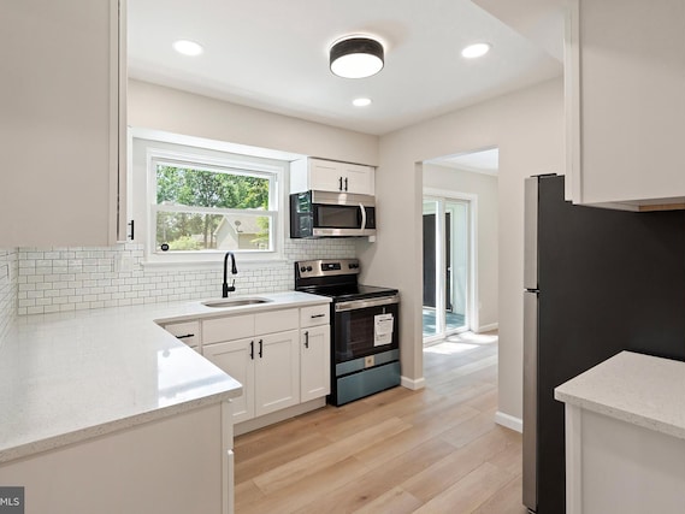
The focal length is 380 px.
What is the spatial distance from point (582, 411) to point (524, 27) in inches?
58.3

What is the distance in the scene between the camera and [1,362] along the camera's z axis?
4.42 feet

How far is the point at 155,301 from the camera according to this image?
2817 mm

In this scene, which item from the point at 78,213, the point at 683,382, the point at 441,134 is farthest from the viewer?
the point at 441,134

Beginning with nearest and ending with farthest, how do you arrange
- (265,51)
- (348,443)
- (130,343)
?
(130,343) < (265,51) < (348,443)

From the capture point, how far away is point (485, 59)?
7.59ft

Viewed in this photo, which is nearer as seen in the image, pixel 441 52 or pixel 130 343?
pixel 130 343

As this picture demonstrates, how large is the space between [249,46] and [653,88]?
185 cm

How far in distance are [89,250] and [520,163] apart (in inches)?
122

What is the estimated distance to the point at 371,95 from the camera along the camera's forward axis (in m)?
2.81

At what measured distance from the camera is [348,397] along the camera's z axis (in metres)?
3.21

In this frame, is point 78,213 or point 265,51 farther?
point 265,51

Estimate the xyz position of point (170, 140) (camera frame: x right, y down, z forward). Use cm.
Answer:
(-132, -89, 281)

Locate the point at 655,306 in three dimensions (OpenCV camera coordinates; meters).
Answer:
(1.21, 0.19, 1.51)

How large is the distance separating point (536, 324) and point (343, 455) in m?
1.44

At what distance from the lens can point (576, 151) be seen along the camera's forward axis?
1355 millimetres

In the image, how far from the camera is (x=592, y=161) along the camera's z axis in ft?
4.37

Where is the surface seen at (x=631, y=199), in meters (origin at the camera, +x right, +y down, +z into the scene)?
(0.94, -0.19, 1.27)

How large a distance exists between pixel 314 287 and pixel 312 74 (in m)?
1.94

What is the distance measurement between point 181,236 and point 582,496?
9.54 ft

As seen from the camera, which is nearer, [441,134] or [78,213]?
[78,213]

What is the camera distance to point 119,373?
4.14 ft

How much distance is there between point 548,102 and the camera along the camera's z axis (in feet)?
8.62
